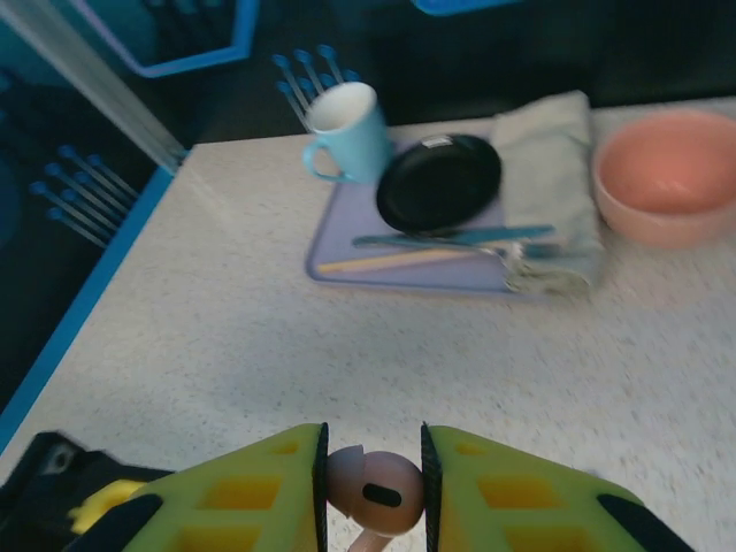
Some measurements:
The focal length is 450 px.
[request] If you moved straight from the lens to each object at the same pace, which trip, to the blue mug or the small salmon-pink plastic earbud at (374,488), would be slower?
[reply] the blue mug
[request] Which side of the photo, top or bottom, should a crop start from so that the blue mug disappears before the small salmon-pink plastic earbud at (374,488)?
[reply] top
